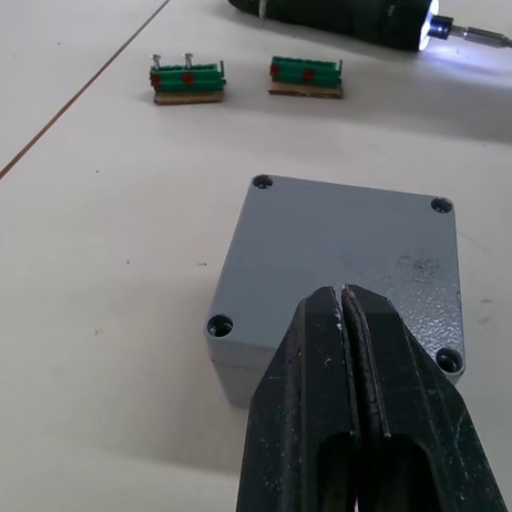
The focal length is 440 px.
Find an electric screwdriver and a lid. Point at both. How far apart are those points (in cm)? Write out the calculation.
Electric screwdriver: pixel (342, 17), depth ~ 31.8 cm
Lid: pixel (347, 252), depth ~ 14.2 cm
Difference in the image plane ~ 17.8 cm
Depth difference = 31.8 - 14.2 = 17.6 cm
Total distance = sqrt(difference in the image plane**2 + depth difference**2) = sqrt(17.8**2 + 17.6**2) = 25.0 cm
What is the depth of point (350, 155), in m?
0.254
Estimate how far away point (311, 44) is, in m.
0.327
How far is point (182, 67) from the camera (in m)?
0.274
